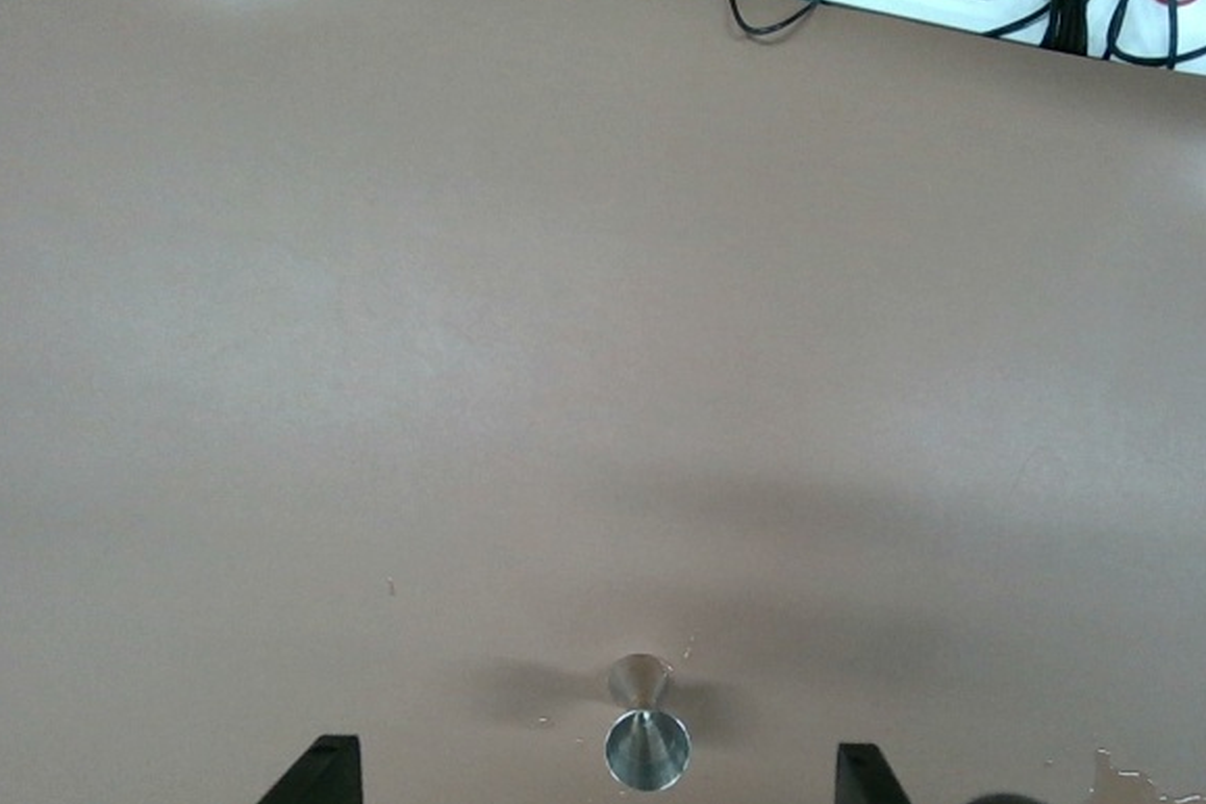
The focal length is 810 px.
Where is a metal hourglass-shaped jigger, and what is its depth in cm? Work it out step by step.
Pixel: (646, 740)
Endpoints: (615, 722), (682, 722)
Size in pixels = 682 − 615 = 67 px
Real size ≈ 4.0 cm
Distance = focal length × real size ÷ size in pixels = 810 × 4.0 ÷ 67 = 48.4 cm
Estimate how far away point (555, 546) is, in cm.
55.4
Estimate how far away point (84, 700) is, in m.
0.541
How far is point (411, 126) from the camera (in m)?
0.529
